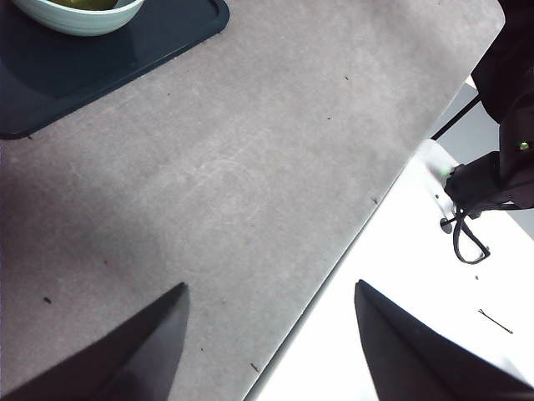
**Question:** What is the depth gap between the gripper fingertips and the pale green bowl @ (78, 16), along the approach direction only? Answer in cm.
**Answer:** Something like 20.5 centimeters.

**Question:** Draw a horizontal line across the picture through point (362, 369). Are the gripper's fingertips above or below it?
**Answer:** The gripper's fingertips appear above point (362, 369) in the picture.

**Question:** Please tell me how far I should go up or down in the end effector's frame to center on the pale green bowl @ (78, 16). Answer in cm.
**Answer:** You'd move 10.0 centimeters up.

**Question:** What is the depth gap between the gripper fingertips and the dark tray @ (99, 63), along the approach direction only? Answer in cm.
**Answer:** Something like 24.5 centimeters.

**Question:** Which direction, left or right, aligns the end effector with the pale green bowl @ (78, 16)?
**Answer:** The pale green bowl @ (78, 16)? left.

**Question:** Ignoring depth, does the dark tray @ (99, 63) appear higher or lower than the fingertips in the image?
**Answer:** In the image, the dark tray @ (99, 63) appears higher than the fingertips.

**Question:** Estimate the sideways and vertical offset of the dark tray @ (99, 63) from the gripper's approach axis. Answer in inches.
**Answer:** Move 5.9 inches left and 2.6 inches up.

